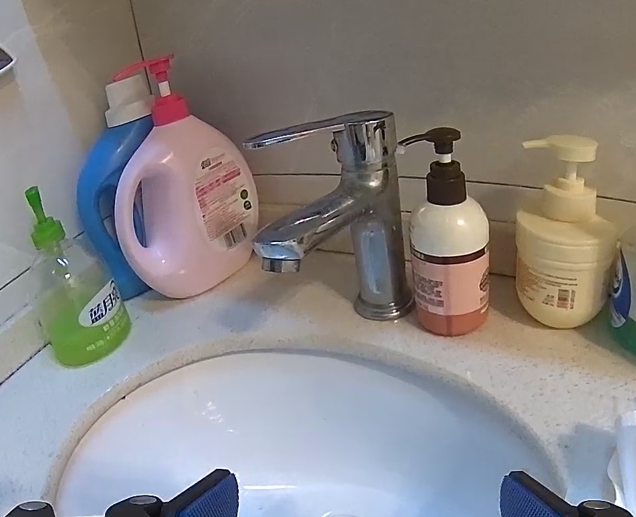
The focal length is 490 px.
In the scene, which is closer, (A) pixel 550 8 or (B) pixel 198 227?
(A) pixel 550 8

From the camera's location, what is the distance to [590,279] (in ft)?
1.034

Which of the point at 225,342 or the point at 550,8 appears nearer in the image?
the point at 550,8

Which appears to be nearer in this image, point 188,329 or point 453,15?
point 453,15

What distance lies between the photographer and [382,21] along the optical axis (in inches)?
15.71

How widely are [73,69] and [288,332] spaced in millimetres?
383

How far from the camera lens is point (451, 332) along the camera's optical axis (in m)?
0.366

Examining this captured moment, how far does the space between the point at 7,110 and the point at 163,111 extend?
0.173 meters

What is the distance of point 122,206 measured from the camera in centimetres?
43.8

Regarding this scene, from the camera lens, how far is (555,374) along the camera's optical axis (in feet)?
1.023

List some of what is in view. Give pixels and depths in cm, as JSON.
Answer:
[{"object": "white oval sink", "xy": [219, 425], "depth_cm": 43.3}, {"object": "chrome tap", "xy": [366, 224], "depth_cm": 37.3}]

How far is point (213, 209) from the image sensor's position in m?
0.483

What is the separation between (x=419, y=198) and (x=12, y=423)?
0.426m

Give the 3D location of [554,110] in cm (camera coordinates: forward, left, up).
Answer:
(35.5, -18.0, 12.5)

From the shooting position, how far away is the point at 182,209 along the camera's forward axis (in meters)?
0.459

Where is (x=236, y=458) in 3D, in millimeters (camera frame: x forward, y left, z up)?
(441, 80, -184)

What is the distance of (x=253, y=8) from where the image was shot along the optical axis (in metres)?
0.456

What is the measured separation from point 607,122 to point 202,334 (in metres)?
0.383
